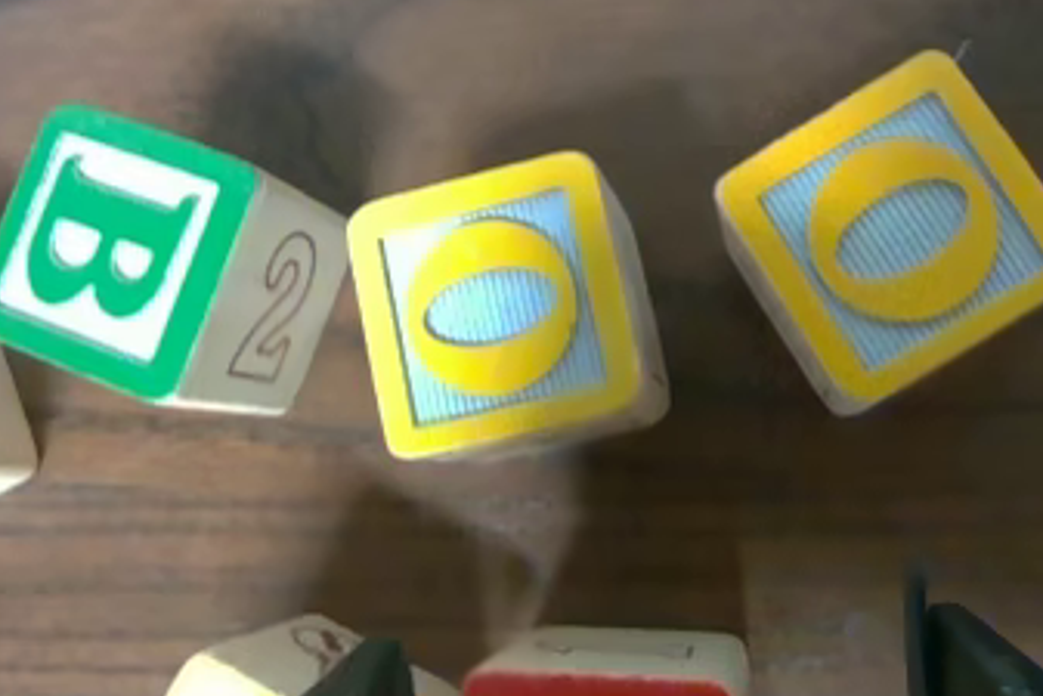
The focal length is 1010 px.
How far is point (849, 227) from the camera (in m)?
0.108
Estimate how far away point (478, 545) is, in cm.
13.9
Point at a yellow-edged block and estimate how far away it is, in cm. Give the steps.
Location: (902, 239)
Edges: (769, 310), (1019, 154)
Size in pixels = √((1019 - 769)² + (310 - 154)²) = 295 px
True size ≈ 3.1 cm
Depth = focal length · true size / size in pixels = 1010 · 3.1 / 295 = 10.6 cm
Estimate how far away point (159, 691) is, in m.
0.142
